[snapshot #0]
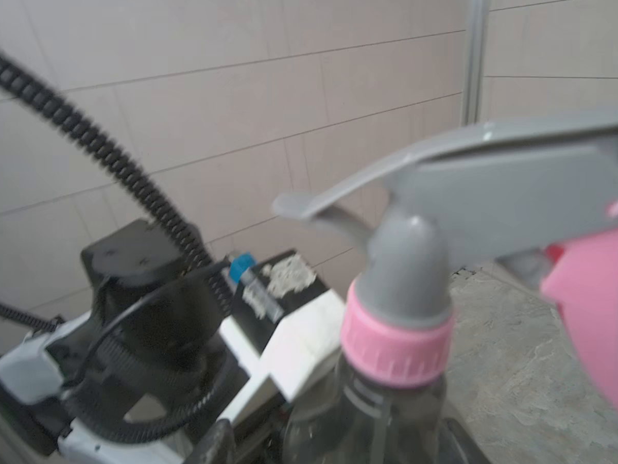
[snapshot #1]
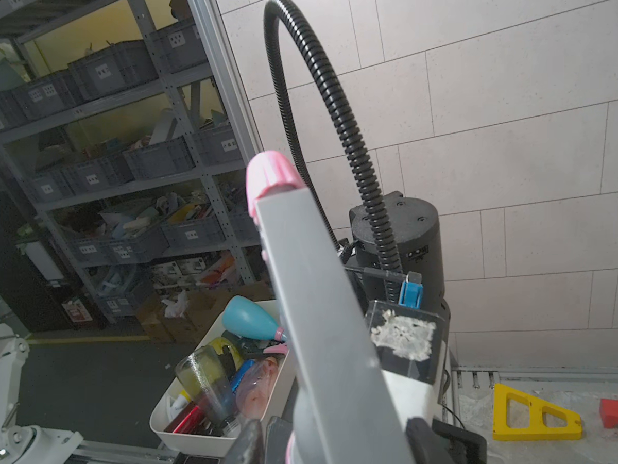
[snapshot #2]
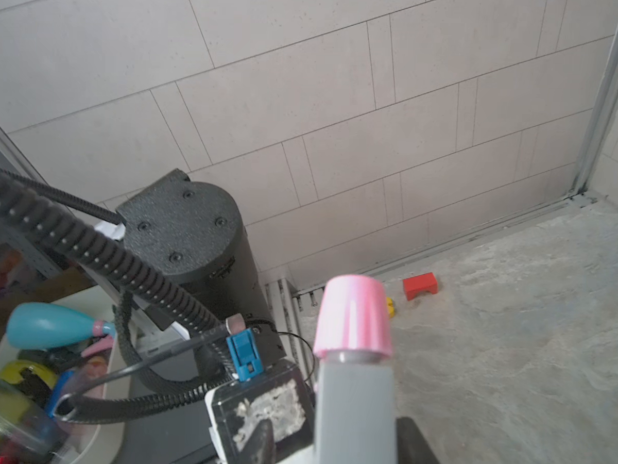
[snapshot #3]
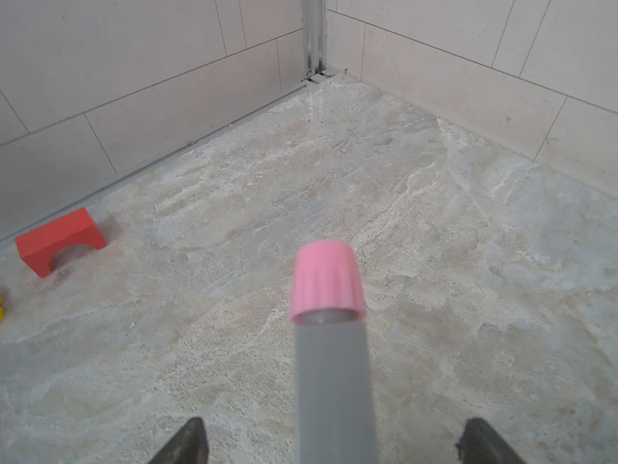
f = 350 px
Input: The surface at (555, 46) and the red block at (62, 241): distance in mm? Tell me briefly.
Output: Just about 533 mm.
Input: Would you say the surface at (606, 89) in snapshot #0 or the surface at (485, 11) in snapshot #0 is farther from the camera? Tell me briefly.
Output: It's the surface at (485, 11) in snapshot #0.
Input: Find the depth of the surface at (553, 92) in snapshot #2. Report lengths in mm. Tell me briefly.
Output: Roughly 629 mm.
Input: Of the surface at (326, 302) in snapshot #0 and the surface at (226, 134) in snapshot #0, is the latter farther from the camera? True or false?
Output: True.
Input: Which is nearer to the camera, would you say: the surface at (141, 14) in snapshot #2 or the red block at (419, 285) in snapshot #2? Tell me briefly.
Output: The surface at (141, 14) in snapshot #2.
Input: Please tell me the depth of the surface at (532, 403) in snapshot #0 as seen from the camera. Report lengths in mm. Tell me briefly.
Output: Approximately 571 mm.
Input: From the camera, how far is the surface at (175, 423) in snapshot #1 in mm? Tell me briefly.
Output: Somewhere near 720 mm.
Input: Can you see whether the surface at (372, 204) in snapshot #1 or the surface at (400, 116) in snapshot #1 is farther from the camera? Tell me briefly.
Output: Looks like the surface at (400, 116) in snapshot #1.
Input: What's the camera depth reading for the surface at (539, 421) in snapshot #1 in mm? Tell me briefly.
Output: The camera is 533 mm from the surface at (539, 421) in snapshot #1.
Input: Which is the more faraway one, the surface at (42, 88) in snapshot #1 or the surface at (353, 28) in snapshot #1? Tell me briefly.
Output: Probably the surface at (42, 88) in snapshot #1.
